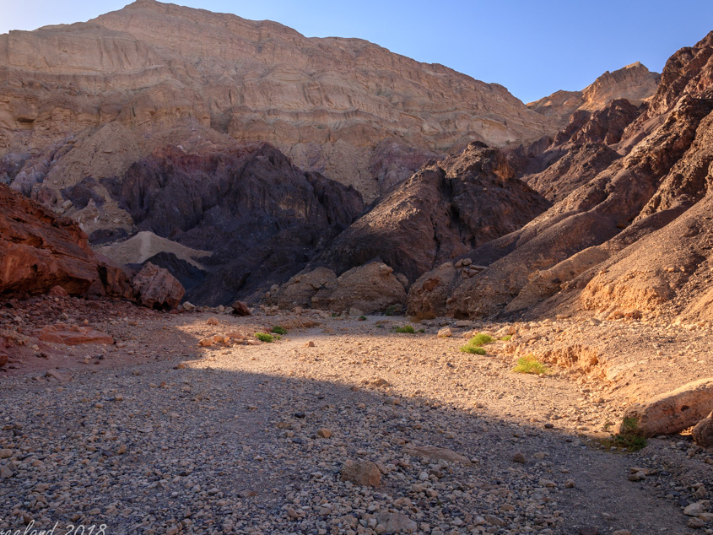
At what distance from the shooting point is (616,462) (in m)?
4.72

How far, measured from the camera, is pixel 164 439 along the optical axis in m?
4.83

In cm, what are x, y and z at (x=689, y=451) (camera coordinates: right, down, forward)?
(287, 159, 450)

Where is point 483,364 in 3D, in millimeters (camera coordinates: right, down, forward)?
(2320, 1794, 9451)

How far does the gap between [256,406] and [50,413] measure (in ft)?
7.27

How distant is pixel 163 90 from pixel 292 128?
18830 millimetres

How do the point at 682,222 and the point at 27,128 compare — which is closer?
the point at 682,222

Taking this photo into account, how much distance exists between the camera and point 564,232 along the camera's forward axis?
19.0 meters

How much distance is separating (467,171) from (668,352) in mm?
27220

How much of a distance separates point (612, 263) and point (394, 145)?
64519 mm

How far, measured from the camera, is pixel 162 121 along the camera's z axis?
6844 cm

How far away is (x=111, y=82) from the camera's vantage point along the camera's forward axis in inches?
2976

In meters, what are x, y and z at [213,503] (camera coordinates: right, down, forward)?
(-1.05, 1.72, 3.66)

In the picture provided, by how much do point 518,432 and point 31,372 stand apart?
6801mm

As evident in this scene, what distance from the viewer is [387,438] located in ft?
16.8

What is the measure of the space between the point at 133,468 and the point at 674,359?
692cm

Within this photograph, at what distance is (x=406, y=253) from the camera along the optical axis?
27573 millimetres

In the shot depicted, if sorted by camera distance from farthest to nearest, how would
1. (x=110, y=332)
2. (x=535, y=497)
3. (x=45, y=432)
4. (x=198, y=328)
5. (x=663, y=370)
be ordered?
(x=198, y=328), (x=110, y=332), (x=663, y=370), (x=45, y=432), (x=535, y=497)

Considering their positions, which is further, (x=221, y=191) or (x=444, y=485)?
(x=221, y=191)

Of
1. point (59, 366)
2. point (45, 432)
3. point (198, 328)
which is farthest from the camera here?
point (198, 328)

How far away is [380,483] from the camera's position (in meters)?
4.10

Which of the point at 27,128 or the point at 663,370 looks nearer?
the point at 663,370

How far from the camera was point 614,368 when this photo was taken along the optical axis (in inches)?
297
